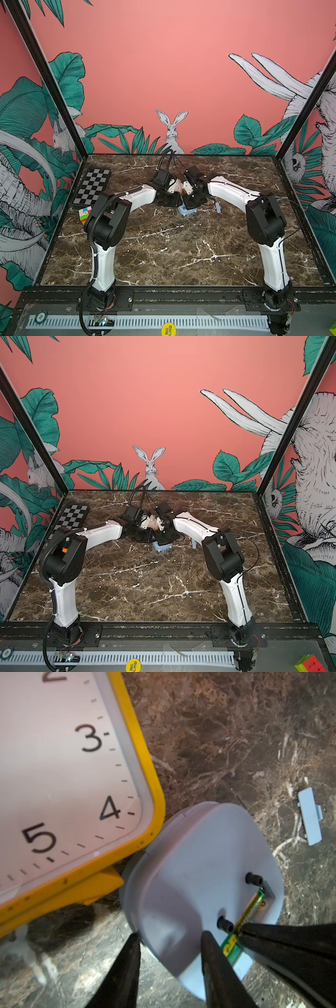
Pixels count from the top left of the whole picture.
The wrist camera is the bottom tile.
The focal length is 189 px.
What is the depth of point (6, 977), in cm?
9.4
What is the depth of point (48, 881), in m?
0.065
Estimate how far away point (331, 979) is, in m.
0.068
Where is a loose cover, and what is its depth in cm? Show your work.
Location: (309, 819)
Endpoints: (305, 788), (318, 842)
Size in pixels = sqrt((318 - 305)^2 + (842 - 788)^2) = 56 px
Actual size ≈ 6.1 cm
Depth = focal length * actual size / size in pixels = 189 * 6.1 / 56 = 20.6 cm
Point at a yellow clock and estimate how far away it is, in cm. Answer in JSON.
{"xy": [21, 773], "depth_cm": 7.1}
